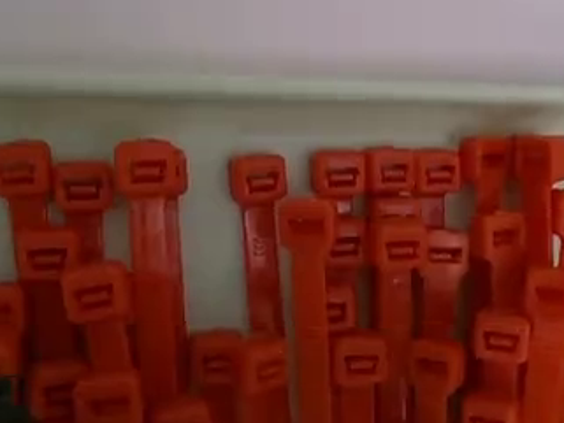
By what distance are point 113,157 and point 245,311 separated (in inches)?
1.44

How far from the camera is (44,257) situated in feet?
0.357

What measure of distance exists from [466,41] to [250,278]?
0.209 ft

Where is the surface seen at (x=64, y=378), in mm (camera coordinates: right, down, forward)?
(-33, 25, 108)

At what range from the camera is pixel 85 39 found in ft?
0.382

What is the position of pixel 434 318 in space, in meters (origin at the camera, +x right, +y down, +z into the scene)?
(0.028, 0.019, 0.125)

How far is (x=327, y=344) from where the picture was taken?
0.119 metres

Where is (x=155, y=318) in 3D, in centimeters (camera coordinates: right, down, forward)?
(-2.0, 1.7, 11.2)

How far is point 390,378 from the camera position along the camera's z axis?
0.403ft

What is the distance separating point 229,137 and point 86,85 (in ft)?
0.084

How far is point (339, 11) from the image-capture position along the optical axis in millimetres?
127

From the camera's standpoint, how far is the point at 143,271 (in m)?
0.111

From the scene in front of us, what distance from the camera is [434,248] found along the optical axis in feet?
0.410

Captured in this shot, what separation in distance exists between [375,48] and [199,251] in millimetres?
51

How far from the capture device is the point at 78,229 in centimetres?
11.2

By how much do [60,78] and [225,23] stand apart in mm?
32

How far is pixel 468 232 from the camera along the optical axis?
0.126 metres

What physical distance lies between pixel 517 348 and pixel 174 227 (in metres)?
0.061
